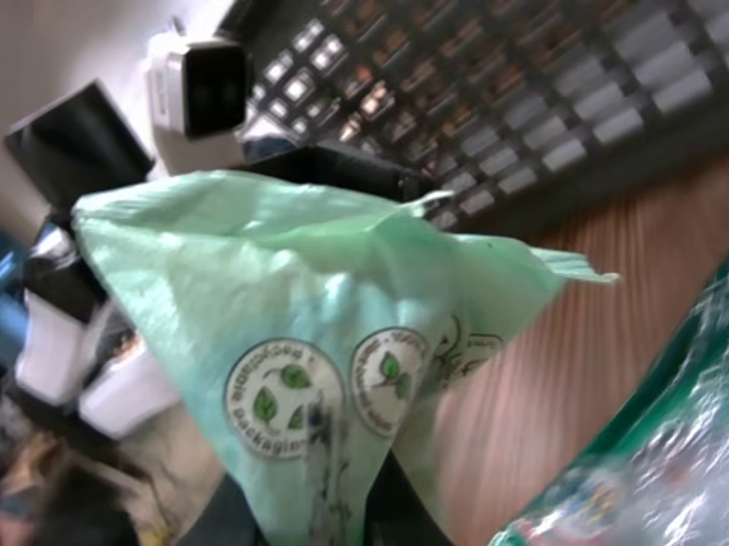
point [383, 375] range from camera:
7.3 cm
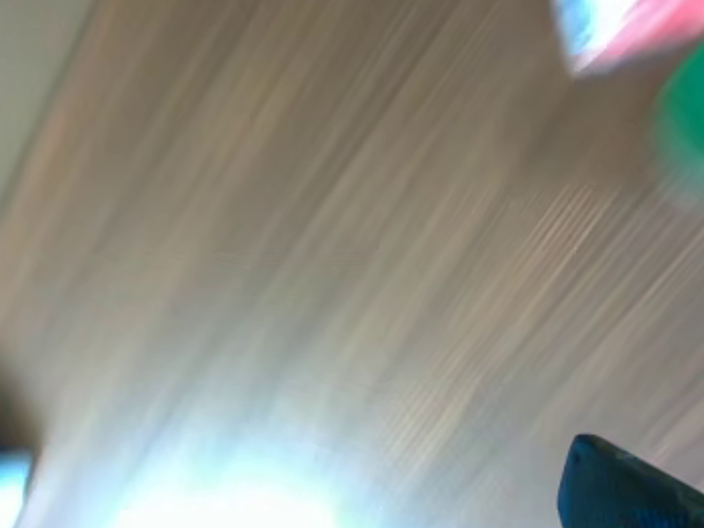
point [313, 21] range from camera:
42.7 cm
